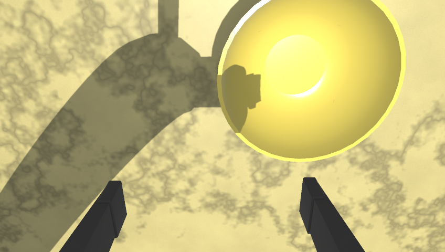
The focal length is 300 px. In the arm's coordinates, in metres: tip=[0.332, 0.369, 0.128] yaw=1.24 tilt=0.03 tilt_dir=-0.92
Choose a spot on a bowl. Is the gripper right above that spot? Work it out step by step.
Bowl: at (310, 75)
Going straight down, the gripper lands at: (217, 92)
Error right in the picture ~ 0.079 m
Error up in the picture ~ 0.016 m
Picture right, in the arm's axes = (cos(yaw), sin(yaw)) = (cos(1.24), sin(1.24)) = (0.325, 0.946)
Picture up, in the arm's axes = (-sin(yaw), cos(yaw)) = (-0.946, 0.325)
Move = error right * picture right + error up * picture up = 0.079 * (0.325, 0.946) + 0.016 * (-0.946, 0.325) = (0.011, 0.080) m
Target = tip + move = (0.332, 0.369) + (0.011, 0.080) = (0.343, 0.449) m
Distance to move = sqrt(0.011**2 + 0.080**2) = 0.081 m
Lined up (within 0.02 m)? 0.081 >= 0.02, so no
